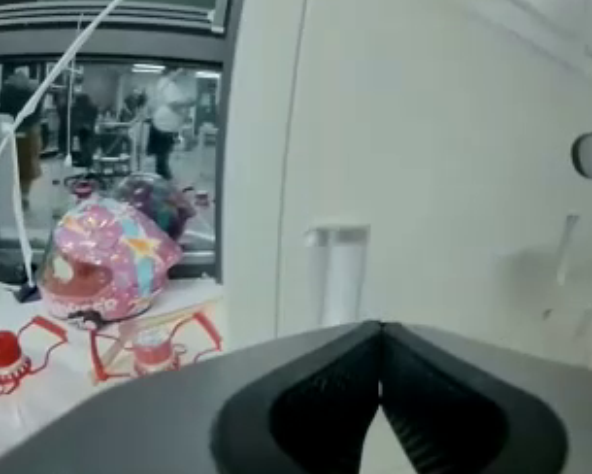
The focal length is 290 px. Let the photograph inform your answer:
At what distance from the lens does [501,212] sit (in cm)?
20.4

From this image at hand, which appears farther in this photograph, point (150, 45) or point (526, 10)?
point (150, 45)

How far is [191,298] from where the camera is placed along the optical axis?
0.83m

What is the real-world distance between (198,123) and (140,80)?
20.7 centimetres

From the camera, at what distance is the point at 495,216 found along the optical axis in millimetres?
203

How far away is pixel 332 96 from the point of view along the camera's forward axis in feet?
0.48

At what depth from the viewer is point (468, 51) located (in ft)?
0.49

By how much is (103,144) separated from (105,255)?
382 millimetres

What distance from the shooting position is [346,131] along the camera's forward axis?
156 mm

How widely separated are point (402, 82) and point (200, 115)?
0.81 meters

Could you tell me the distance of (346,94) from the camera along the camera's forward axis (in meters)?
0.15

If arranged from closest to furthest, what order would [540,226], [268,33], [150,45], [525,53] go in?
1. [268,33]
2. [525,53]
3. [540,226]
4. [150,45]

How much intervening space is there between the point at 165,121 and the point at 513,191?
0.90 m

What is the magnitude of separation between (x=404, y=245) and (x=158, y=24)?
846mm

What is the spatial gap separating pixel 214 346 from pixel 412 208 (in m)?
0.47

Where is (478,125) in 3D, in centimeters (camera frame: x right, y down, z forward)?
(12.9, -7.8, 17.2)

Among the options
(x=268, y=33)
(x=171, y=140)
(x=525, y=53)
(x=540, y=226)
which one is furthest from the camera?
(x=171, y=140)

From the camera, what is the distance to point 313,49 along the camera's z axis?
0.14 metres

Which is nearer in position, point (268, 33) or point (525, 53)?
point (268, 33)

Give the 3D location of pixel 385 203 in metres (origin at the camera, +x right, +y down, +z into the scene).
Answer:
(0.055, -0.021, 0.177)

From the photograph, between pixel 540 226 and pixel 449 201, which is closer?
pixel 449 201

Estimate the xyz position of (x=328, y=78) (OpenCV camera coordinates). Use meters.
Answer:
(0.015, -0.085, 0.144)

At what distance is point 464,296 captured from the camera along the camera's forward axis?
223mm
